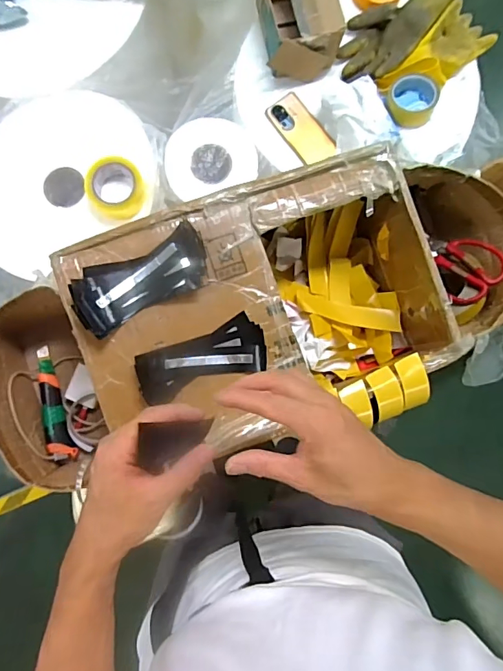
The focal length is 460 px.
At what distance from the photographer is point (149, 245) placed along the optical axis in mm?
578

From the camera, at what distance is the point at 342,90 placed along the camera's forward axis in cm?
89.4

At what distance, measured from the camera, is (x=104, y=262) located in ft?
1.854

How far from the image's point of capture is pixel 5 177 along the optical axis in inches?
35.34

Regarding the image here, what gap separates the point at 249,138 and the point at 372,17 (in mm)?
360

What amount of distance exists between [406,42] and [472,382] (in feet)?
3.278

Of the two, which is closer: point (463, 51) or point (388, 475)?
point (388, 475)

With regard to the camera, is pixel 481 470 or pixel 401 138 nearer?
pixel 401 138

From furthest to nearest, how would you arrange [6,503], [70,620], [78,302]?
[6,503], [78,302], [70,620]

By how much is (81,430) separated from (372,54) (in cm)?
91.4

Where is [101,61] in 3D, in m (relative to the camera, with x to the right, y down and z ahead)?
(-0.309, -0.563, 0.930)

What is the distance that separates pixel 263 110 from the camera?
3.055 ft

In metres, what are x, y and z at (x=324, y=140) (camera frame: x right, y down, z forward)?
(0.146, -0.394, 0.934)

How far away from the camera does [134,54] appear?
3.181 feet

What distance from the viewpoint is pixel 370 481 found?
1.211 ft

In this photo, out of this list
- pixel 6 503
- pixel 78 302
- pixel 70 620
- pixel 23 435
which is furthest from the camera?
pixel 6 503

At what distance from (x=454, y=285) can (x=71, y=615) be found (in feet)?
2.148

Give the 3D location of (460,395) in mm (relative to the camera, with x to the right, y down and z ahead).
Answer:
(658, 191, 1480)

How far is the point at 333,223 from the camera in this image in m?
0.719

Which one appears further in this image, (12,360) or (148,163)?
(148,163)

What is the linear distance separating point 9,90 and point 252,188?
68.3cm

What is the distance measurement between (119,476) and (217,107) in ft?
2.657

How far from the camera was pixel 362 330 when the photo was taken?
747 mm
